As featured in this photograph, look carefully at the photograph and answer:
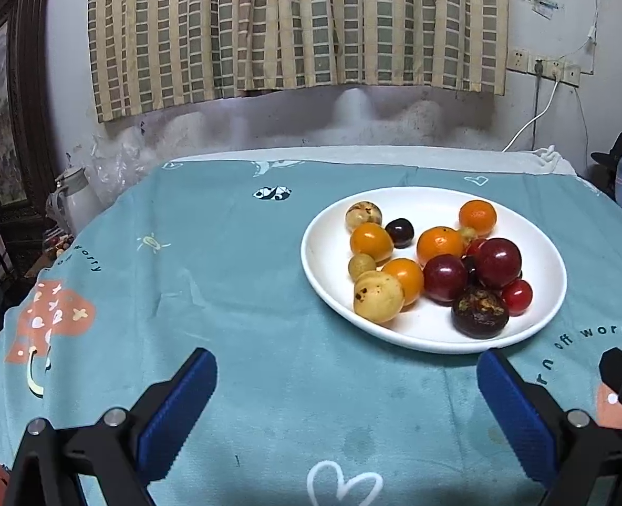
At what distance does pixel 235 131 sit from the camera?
1.080 meters

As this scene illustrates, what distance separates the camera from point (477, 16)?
2.241 feet

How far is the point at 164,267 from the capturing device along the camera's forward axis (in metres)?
0.326

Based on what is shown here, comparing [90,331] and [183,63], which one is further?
[183,63]

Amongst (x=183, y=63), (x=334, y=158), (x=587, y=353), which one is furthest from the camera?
(x=183, y=63)

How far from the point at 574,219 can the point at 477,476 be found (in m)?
0.379

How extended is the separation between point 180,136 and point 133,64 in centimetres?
34.5

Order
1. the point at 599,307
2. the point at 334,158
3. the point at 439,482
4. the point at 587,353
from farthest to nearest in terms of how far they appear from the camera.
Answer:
the point at 334,158
the point at 599,307
the point at 587,353
the point at 439,482

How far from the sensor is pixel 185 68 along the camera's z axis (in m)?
0.910

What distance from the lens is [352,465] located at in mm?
160

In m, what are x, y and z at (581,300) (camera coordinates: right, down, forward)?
(0.265, 0.046, 0.233)

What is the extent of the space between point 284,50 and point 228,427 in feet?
2.915

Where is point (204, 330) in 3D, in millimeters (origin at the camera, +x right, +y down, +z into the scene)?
(-91, 64, 257)

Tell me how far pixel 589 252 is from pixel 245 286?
1.298 feet

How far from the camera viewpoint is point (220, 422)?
18.9cm

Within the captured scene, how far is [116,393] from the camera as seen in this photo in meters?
0.201

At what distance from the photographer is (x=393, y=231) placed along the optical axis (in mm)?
321

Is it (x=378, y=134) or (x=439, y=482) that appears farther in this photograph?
(x=378, y=134)

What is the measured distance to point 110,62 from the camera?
87.9 cm

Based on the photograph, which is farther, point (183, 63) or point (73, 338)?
point (183, 63)

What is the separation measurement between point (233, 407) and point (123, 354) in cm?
11.3

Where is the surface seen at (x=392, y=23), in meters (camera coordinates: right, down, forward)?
(0.218, -0.672, 0.746)

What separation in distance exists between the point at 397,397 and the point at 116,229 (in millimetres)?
417
